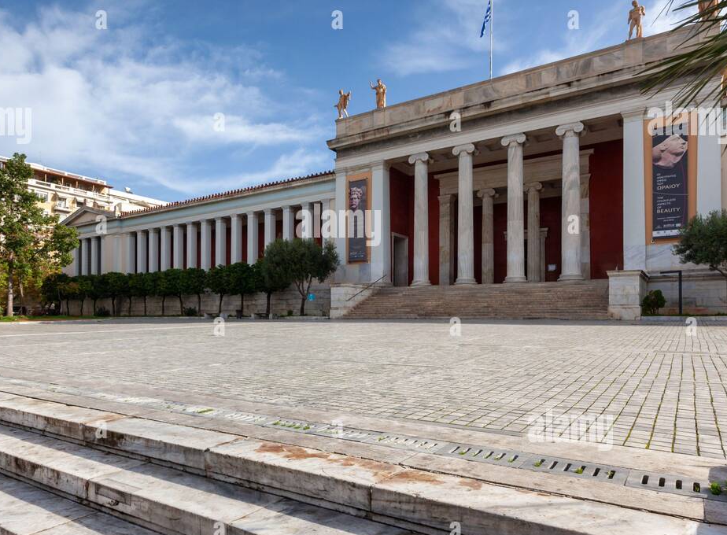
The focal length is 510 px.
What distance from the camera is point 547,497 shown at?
2691mm

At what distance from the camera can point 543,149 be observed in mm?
33171

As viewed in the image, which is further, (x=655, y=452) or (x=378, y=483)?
(x=655, y=452)

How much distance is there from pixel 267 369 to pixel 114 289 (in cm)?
4381

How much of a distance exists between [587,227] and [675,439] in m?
28.9

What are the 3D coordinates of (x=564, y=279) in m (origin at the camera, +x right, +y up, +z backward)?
(10.30, -0.61, -26.59)

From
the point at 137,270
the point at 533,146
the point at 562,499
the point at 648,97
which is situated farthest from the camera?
the point at 137,270

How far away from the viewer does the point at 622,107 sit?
26.3 metres

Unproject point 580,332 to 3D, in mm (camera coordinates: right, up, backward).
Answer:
(6176, -1845, -14818)

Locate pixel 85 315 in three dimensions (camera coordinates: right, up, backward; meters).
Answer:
(-27.55, -4.76, -48.72)

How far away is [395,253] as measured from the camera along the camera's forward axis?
36904mm

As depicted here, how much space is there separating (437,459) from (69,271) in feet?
210

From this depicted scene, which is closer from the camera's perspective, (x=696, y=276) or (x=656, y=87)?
(x=656, y=87)

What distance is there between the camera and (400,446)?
3.63 meters

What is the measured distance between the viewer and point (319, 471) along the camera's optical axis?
9.83 feet

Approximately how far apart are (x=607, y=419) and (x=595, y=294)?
20485 mm

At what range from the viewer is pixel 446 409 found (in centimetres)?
490

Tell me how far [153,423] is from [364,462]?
6.72 ft

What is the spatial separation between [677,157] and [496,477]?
1061 inches

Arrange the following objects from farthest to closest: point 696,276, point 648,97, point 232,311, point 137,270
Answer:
point 137,270 → point 232,311 → point 696,276 → point 648,97

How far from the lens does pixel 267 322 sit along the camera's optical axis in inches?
1076

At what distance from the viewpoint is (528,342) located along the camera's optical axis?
1181cm

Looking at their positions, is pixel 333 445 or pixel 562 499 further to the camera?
pixel 333 445
